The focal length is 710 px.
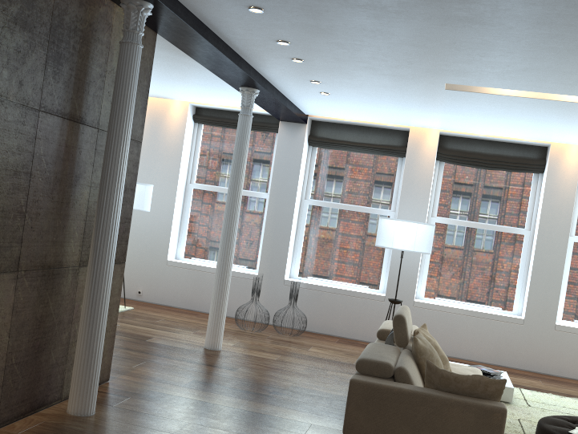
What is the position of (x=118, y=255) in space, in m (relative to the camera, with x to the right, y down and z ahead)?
(-1.38, 0.31, 5.73)

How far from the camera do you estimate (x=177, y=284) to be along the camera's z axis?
10.4m

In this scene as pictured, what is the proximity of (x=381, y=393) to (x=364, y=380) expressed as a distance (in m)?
0.14

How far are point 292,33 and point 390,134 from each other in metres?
4.73

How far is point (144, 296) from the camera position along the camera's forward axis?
1052 centimetres

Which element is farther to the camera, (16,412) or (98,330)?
(98,330)

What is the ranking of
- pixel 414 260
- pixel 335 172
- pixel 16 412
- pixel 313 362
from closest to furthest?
pixel 16 412 → pixel 313 362 → pixel 414 260 → pixel 335 172

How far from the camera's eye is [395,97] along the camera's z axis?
7663mm

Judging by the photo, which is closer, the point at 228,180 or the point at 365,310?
the point at 365,310

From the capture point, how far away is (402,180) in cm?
1009

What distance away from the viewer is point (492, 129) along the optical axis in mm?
8866

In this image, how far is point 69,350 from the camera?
5.15m

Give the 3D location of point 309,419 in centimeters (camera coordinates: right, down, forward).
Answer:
(16, 161, 561)

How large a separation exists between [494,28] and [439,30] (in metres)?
0.39

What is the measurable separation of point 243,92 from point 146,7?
2919mm

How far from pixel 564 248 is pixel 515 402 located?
2.82 meters

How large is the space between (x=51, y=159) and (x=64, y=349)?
1417 millimetres

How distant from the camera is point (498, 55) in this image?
5392 mm

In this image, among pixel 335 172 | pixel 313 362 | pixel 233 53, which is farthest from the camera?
pixel 335 172

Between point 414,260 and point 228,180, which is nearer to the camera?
point 414,260

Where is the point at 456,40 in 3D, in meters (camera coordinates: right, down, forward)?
(1.20, -1.26, 5.14)

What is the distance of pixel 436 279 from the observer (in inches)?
392

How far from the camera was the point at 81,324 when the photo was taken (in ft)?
16.1
